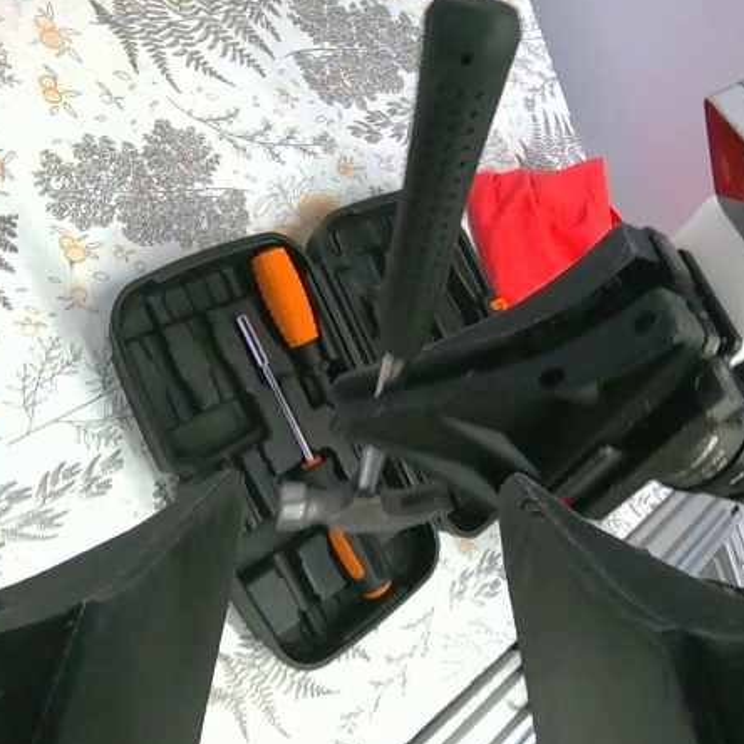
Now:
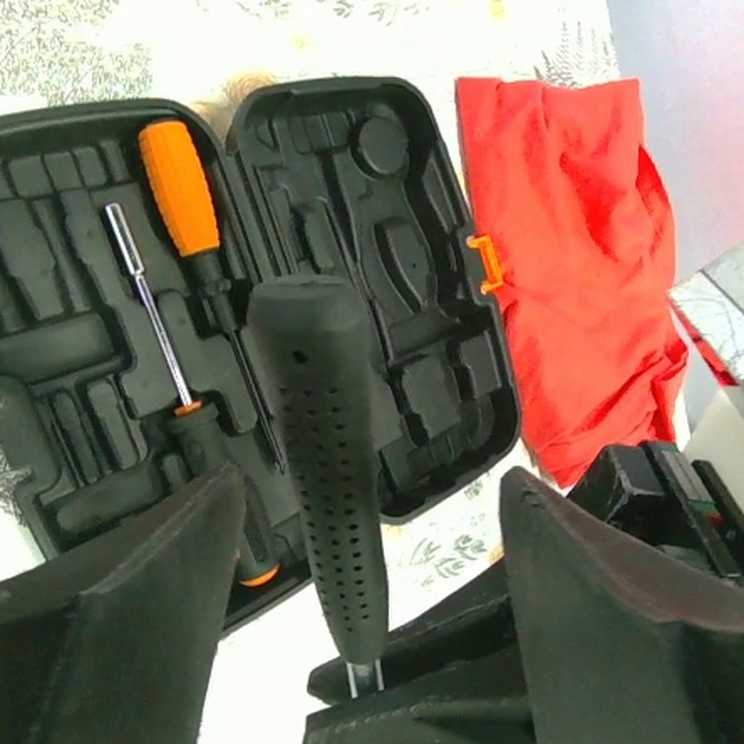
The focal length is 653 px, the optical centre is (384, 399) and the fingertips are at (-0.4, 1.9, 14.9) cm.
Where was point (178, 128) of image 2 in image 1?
[280, 252]
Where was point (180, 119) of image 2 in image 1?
[281, 245]
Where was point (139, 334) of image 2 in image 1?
[271, 411]
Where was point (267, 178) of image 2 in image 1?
[343, 279]
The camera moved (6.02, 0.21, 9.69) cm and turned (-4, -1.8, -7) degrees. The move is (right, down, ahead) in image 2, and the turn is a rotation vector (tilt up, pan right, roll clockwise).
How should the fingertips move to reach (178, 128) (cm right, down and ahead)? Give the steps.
In image 1: (280, 252)
Lens distortion: small
Corrected for the turn = (280, 252) rotated by (4, 1.8, 7) degrees = (321, 193)
Disparity in x = 321 - 178 = 143 px
Pixels from centre = 321 - 384 = -63 px
Depth = (focal length × move right - pixels from centre × move ahead) / disparity = (653 × 6.02 - (-63) × 9.69) / 143 = (3931.06 - (-610.47)) / 143 = 4541.53 / 143 = 31.8 cm
Right of the camera ≈ -10.1 cm
Down from the camera ≈ -13.3 cm
From the fingertips = (right, down, depth) - fingertips = (-10.1, -13.3, 31.8) - (-0.4, 1.9, 14.9) = (-9.7, -15.2, 16.9) cm
Between the fingers? no
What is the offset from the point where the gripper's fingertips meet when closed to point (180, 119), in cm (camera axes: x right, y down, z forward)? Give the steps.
In image 1: (281, 245)
Lens distortion: small
Corrected for the turn = (281, 245) rotated by (4, 1.8, 7) degrees = (323, 186)
Disparity in x = 323 - 180 = 143 px
Pixels from centre = 323 - 384 = -61 px
Depth = (focal length × move right - pixels from centre × move ahead) / disparity = (653 × 6.02 - (-61) × 9.69) / 143 = (3931.06 - (-591.09)) / 143 = 4522.15 / 143 = 31.6 cm
Right of the camera ≈ -10.0 cm
Down from the camera ≈ -13.7 cm
From the fingertips = (right, down, depth) - fingertips = (-10.0, -13.7, 31.6) - (-0.4, 1.9, 14.9) = (-9.6, -15.6, 16.7) cm
Between the fingers? no
